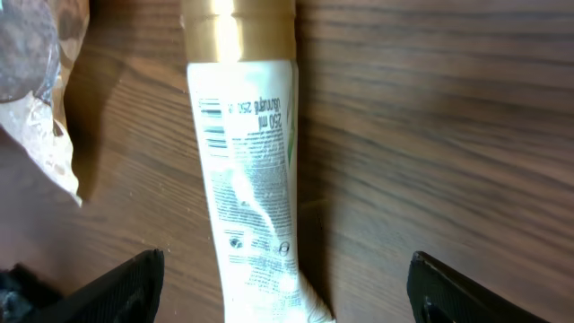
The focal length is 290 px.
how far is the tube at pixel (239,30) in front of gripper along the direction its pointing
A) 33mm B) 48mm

B

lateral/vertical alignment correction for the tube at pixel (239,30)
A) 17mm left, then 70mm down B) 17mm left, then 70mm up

B

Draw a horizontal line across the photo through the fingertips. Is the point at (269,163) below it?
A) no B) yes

A

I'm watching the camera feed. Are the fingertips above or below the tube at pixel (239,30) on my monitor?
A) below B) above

A

